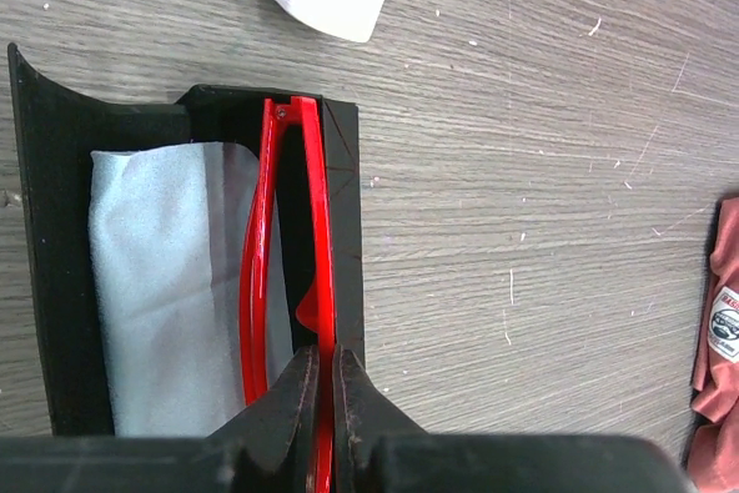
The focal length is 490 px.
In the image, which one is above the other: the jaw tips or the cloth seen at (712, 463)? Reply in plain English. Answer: In the image, the jaw tips are above the cloth seen at (712, 463).
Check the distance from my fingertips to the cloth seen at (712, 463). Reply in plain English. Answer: Straight-line range from the fingertips to the cloth seen at (712, 463): 39.0 centimeters.
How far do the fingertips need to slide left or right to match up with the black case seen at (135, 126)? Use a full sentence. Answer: The left-right offset of the black case seen at (135, 126) with respect to the end effector is 5.1 centimeters left.
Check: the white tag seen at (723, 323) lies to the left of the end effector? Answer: No.
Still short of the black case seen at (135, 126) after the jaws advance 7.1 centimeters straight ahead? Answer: No.
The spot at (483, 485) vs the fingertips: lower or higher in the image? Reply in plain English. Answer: The spot at (483, 485) is lower in the image.
